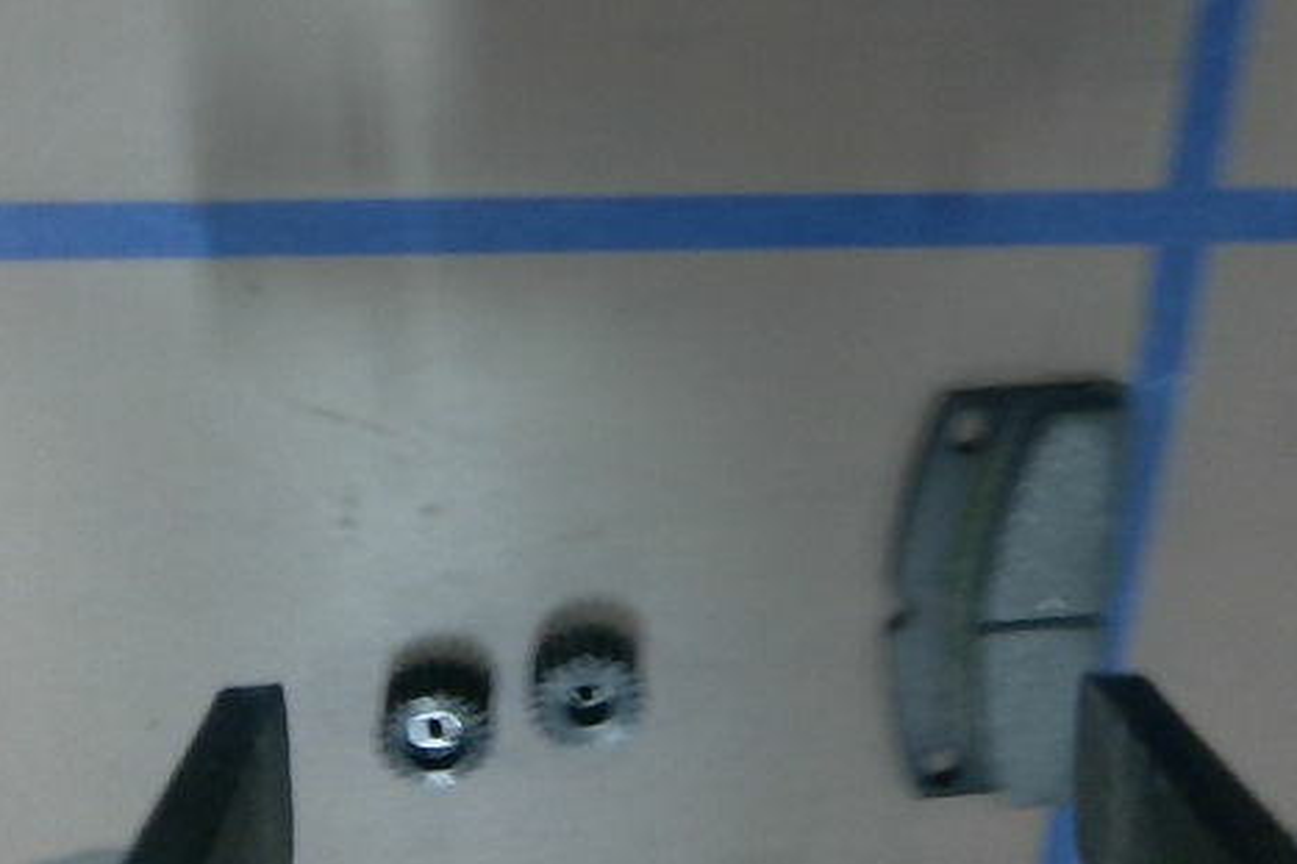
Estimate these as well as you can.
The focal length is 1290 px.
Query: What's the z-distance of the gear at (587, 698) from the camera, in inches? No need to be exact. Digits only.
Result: 10
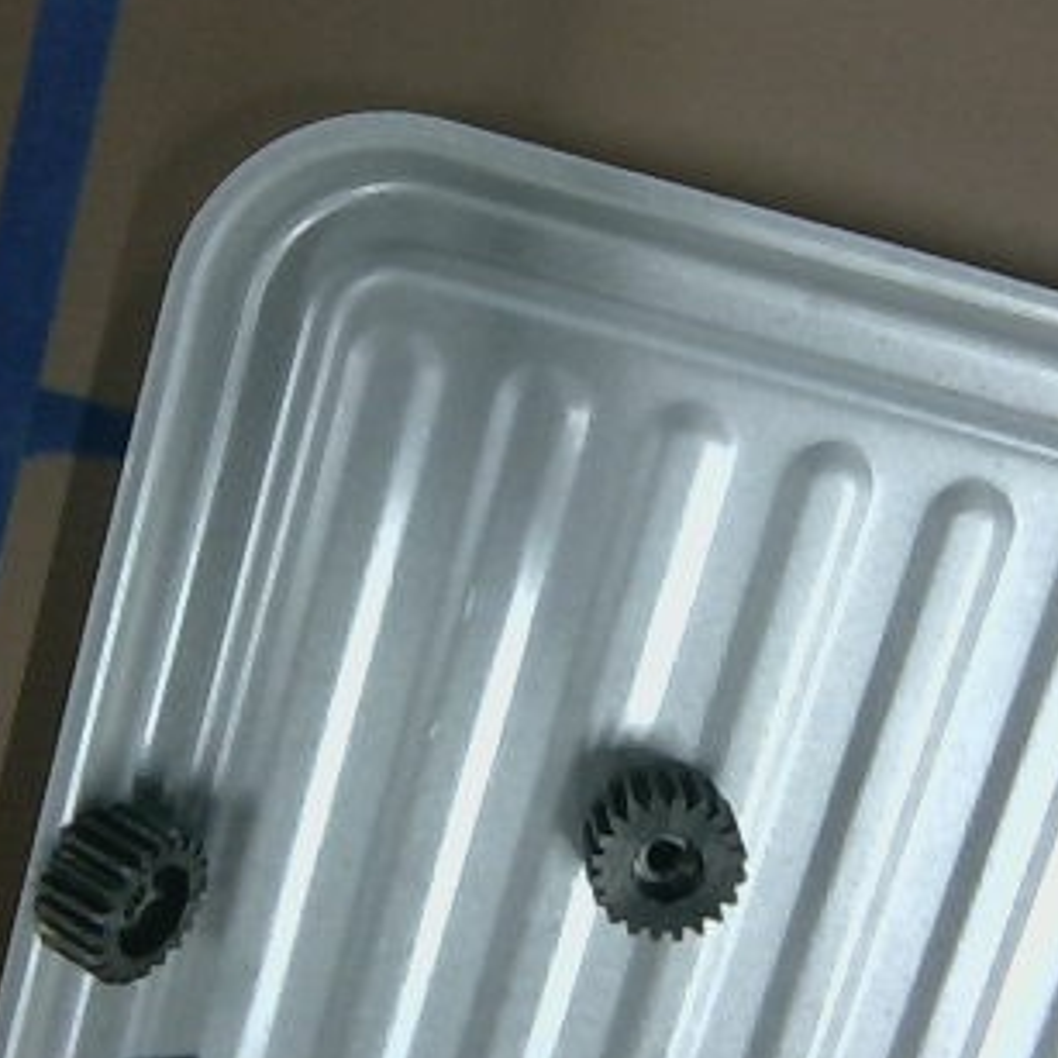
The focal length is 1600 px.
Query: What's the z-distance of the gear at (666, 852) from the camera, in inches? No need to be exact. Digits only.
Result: 9
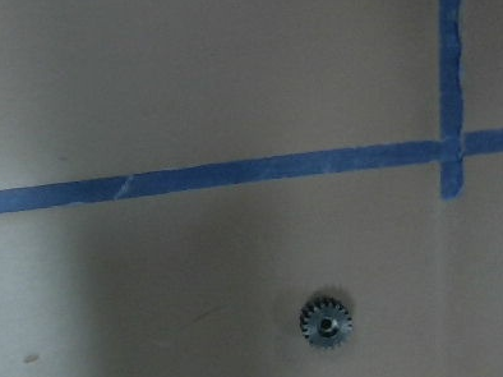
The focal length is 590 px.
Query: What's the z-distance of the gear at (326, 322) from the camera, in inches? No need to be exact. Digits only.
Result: 10
